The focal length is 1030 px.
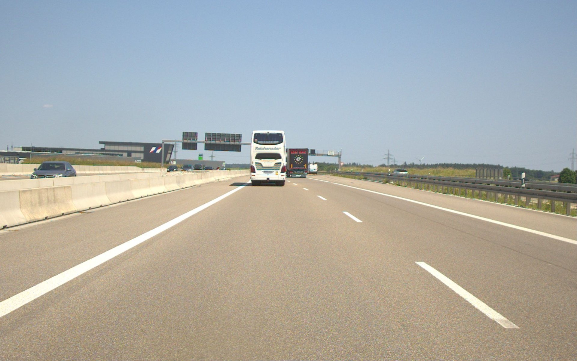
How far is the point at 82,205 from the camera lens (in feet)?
100

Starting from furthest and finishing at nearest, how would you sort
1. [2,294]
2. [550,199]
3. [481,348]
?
[550,199] > [2,294] > [481,348]

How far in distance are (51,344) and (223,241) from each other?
36.3 ft

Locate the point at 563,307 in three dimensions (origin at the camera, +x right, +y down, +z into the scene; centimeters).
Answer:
(301, 141, 1119)

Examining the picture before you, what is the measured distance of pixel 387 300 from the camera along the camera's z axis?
11485 millimetres

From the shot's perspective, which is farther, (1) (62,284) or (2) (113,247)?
(2) (113,247)

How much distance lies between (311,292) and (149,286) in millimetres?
2010

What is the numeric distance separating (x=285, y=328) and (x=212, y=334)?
28.3 inches

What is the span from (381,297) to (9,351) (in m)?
4.93

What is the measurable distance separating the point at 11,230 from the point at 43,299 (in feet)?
37.0

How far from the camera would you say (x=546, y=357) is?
324 inches

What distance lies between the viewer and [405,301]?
11.4 metres

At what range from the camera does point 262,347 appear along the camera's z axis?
336 inches

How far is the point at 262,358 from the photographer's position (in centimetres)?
808

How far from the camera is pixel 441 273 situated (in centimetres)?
1454

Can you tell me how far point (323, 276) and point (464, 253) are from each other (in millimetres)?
4683

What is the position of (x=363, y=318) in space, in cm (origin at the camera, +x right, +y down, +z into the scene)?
(76, 139, 1016)

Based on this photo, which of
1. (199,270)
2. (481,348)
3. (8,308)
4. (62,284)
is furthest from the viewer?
(199,270)

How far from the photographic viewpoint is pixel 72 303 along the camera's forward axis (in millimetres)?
10955

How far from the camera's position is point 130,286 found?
12717 millimetres

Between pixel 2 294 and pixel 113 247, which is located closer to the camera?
pixel 2 294

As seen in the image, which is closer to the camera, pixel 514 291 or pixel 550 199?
pixel 514 291

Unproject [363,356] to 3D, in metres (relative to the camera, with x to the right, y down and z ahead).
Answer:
(0.61, 1.41, 8.17)
